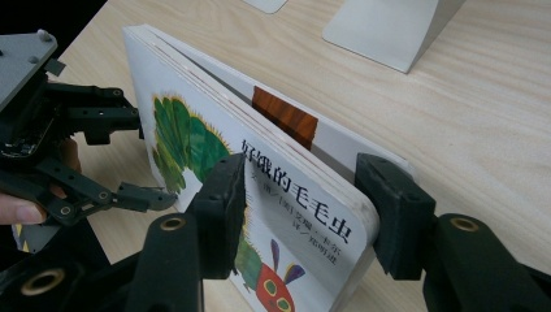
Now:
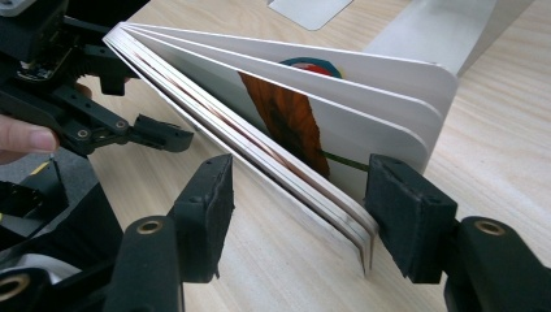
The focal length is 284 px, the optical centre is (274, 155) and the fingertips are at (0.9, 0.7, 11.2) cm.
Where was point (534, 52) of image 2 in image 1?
[505, 12]
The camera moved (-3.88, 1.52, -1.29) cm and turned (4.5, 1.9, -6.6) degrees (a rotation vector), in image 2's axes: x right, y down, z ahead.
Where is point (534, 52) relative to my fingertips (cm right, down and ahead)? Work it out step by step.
In image 1: (505, 12)
Lens distortion: small
With the camera's turn undone = (505, 12) rotated by (-4.5, -1.9, 6.6) degrees = (496, 67)
Parallax in x = 496 - 534 = -38 px
Pixels from centre = 496 - 274 = 222 px
Depth = (focal length * move right - pixels from centre * move ahead) / parallax = (284 * (-3.88) - 222 * (-1.29)) / (-38) = (-1101.92 - (-286.38)) / (-38) = -815.54 / (-38) = 21.5 cm
Right of the camera: about 19.9 cm
Down from the camera: about -7.8 cm
Offset = (right, down, depth) - fingertips = (19.9, -7.8, 21.5) - (0.9, 0.7, 11.2) = (19.0, -8.5, 10.3) cm
Would the fingertips close on that exact spot? no
